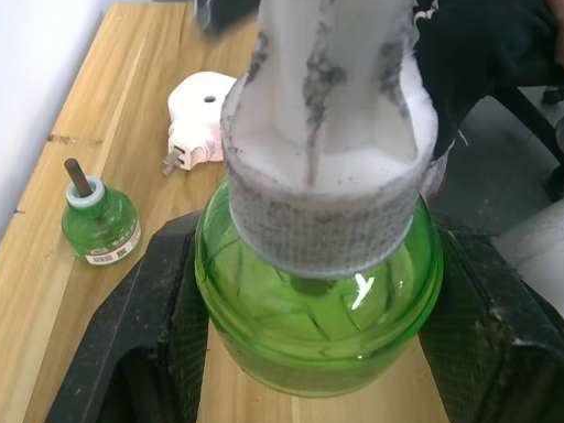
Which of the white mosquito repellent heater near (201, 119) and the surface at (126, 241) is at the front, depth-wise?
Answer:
The surface at (126, 241).
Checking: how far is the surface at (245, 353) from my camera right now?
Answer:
~7.1 cm.
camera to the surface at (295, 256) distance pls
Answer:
~5.9 cm.
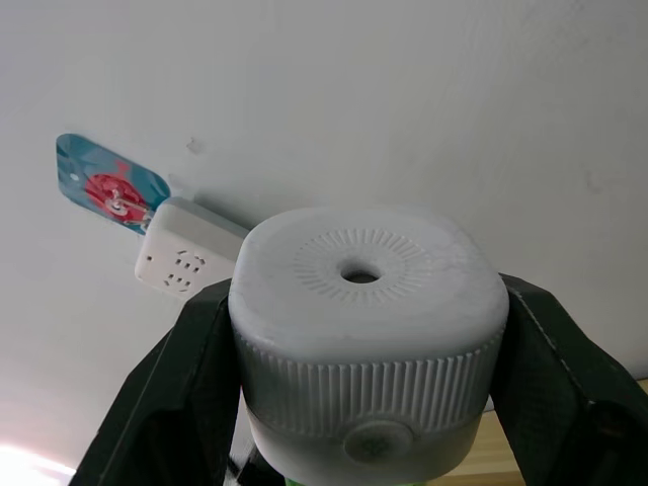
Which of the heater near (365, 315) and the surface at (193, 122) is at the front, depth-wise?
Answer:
The heater near (365, 315).
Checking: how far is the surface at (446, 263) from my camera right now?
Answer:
~8.4 cm.
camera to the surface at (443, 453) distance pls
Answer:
~7.8 cm.
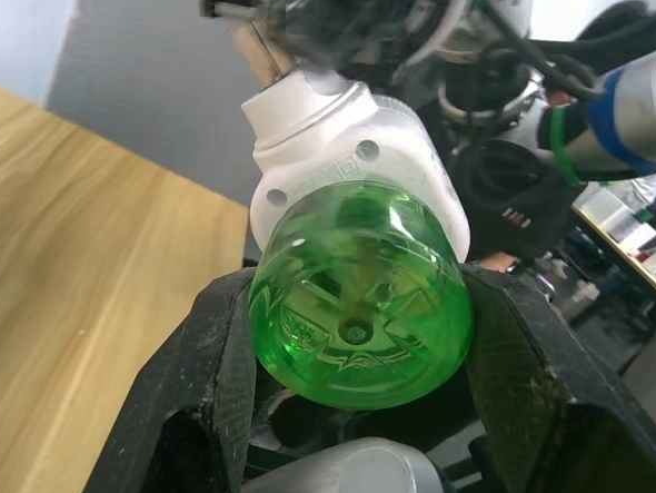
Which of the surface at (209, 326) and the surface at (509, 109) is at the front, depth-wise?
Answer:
The surface at (209, 326).
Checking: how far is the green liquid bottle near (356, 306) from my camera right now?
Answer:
~8.4 cm.
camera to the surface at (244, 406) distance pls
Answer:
~7.5 cm.
